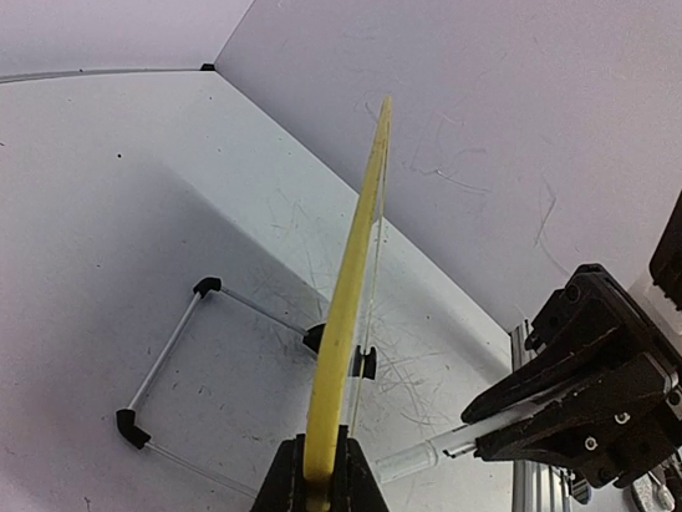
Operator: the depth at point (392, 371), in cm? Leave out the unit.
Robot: 42.1
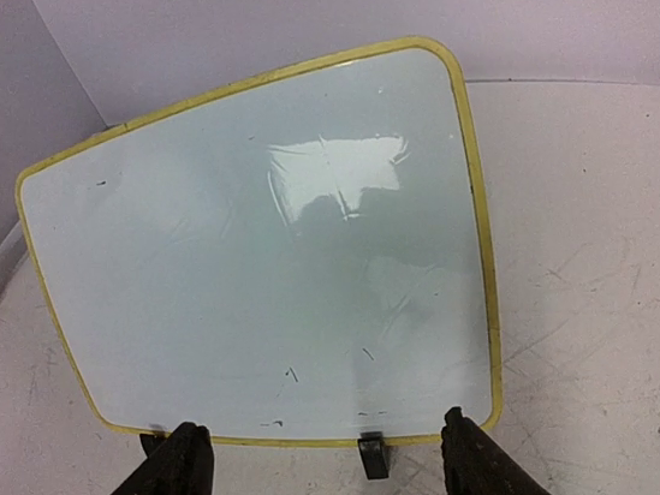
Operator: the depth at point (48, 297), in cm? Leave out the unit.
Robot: 25.2
